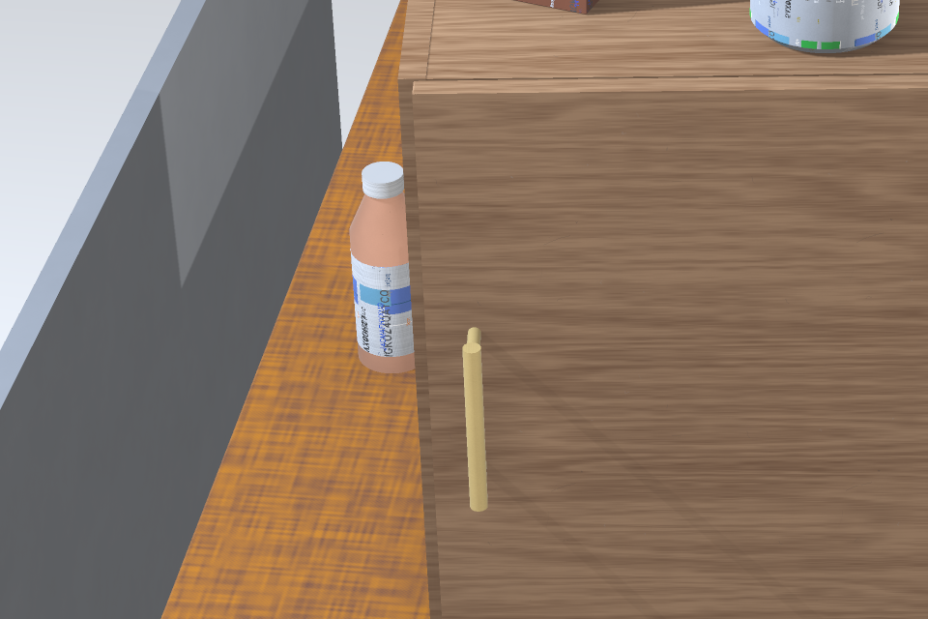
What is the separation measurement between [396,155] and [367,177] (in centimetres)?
33.1

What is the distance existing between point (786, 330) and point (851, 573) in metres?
0.189

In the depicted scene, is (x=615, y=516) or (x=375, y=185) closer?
(x=615, y=516)

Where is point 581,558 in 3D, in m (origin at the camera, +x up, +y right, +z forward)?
(-0.155, 0.073, 1.817)

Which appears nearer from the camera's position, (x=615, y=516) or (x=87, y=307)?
(x=615, y=516)

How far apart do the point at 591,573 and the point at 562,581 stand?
20 mm

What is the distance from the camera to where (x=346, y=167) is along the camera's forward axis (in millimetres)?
2389

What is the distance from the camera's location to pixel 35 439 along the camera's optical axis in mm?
1975

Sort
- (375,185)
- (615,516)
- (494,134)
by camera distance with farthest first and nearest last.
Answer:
(375,185)
(615,516)
(494,134)

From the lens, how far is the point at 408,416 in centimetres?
210.0

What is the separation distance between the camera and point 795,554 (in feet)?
5.932

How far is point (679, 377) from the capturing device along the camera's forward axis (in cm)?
173.6

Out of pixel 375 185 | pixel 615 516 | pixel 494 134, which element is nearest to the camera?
pixel 494 134

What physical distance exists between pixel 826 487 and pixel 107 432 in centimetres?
61.1

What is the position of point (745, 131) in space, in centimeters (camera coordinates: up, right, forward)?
(10.0, 15.9, 163.9)

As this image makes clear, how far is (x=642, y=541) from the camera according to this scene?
1.807 m

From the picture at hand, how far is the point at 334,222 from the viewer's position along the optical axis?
2.320 meters

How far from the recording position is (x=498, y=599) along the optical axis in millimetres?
1839

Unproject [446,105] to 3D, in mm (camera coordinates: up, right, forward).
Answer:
(115, -10, 1639)

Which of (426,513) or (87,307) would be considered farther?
(87,307)

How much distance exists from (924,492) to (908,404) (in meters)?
0.068

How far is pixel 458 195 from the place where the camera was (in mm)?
1672

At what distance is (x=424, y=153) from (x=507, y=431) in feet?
0.661
